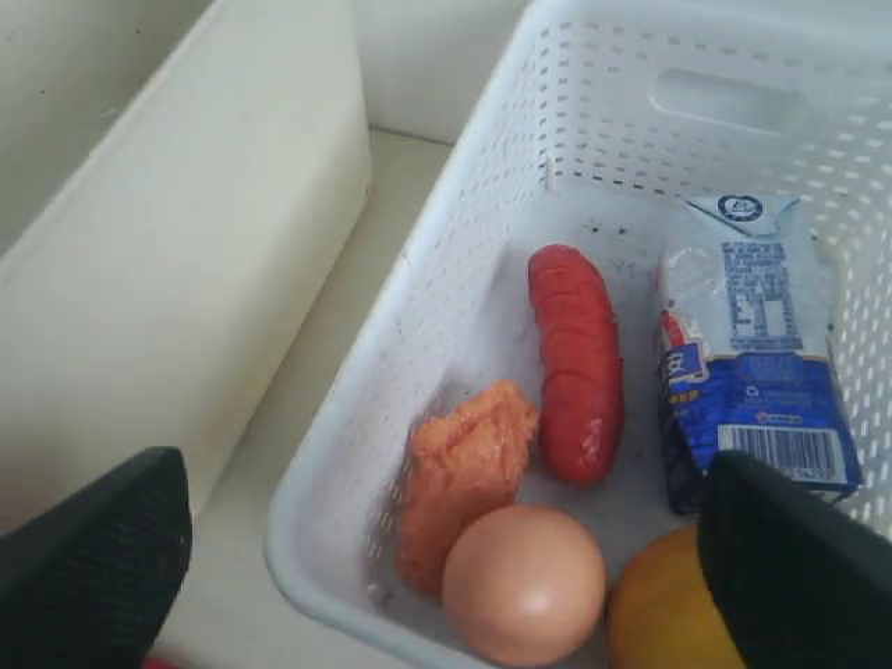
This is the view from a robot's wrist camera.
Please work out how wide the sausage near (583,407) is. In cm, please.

3 cm

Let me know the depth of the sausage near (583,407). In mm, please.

224 mm

